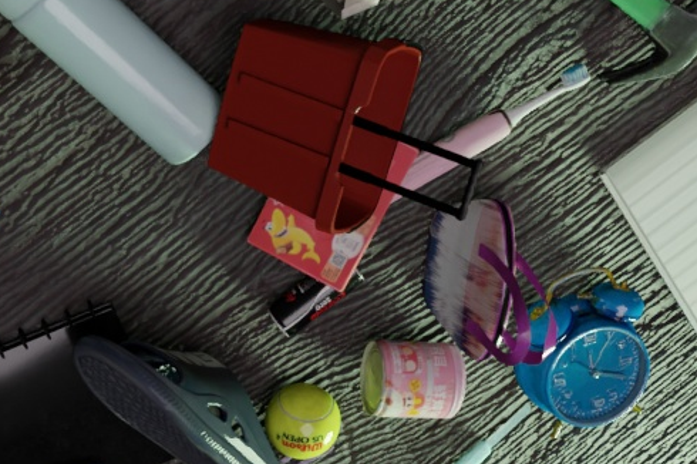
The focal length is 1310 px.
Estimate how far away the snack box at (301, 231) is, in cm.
104.4
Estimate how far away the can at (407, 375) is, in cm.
113.0
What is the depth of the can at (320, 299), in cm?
109.2
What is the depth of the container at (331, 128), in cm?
95.2
